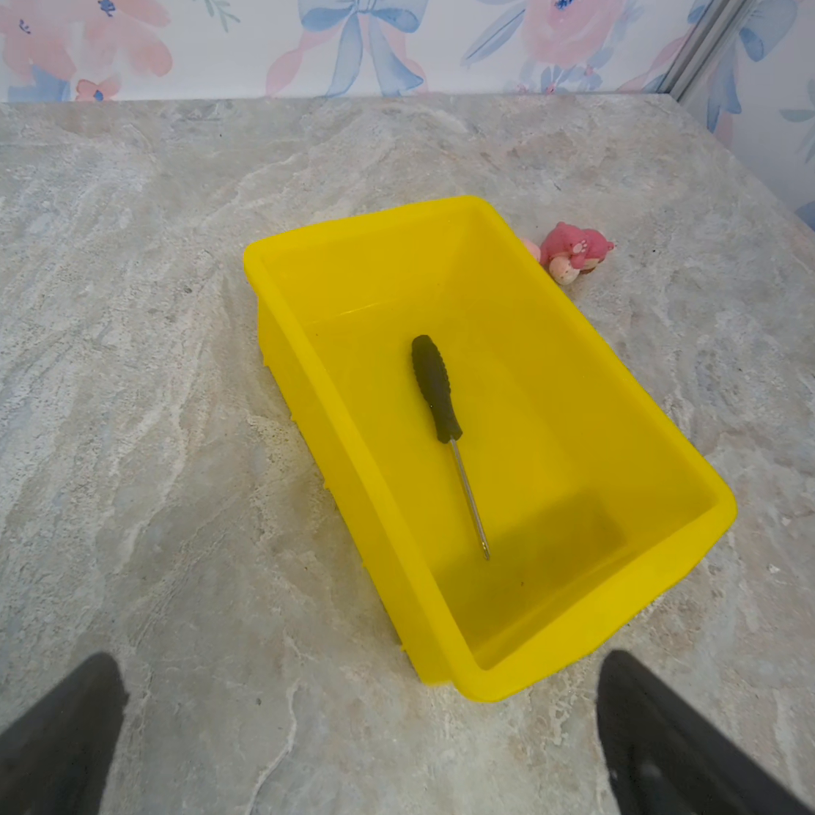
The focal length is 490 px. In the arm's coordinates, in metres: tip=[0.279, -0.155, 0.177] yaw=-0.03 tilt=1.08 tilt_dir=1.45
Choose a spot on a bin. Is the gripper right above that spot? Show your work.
Bin: at (581, 630)
Spot straight below the gripper: (294, 728)
Gap right in the picture ≈ 0.110 m
Gap up in the picture ≈ 0.028 m
Picture right, in the arm's axes = (cos(yaw), sin(yaw)) = (cos(-0.03), sin(-0.03)) = (1.000, -0.030)
Picture up, in the arm's axes = (-sin(yaw), cos(yaw)) = (0.030, 1.000)
Move = gap right × picture right + gap up × picture up = 0.110 × (1.000, -0.030) + 0.028 × (0.030, 1.000) = (0.111, 0.025) m
Goal = tip + move = (0.279, -0.155) + (0.111, 0.025) = (0.390, -0.130) m
Distance to move = √(0.111² + 0.025²) = 0.114 m
Lined up (within 0.02 m)? 0.114 ≥ 0.02, so no
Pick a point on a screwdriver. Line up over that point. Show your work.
Screwdriver: at (436, 390)
Spot straight below the gripper: (294, 728)
Gap right in the picture ≈ 0.079 m
Gap up in the picture ≈ 0.173 m
Picture right, in the arm's axes = (cos(yaw), sin(yaw)) = (cos(-0.03), sin(-0.03)) = (1.000, -0.030)
Picture up, in the arm's axes = (-sin(yaw), cos(yaw)) = (0.030, 1.000)
Move = gap right × picture right + gap up × picture up = 0.079 × (1.000, -0.030) + 0.173 × (0.030, 1.000) = (0.084, 0.171) m
Goal = tip + move = (0.279, -0.155) + (0.084, 0.171) = (0.363, 0.016) m
Distance to move = √(0.084² + 0.171²) = 0.191 m
Lined up before moving (within 0.02 m)? 0.191 ≥ 0.02, so no
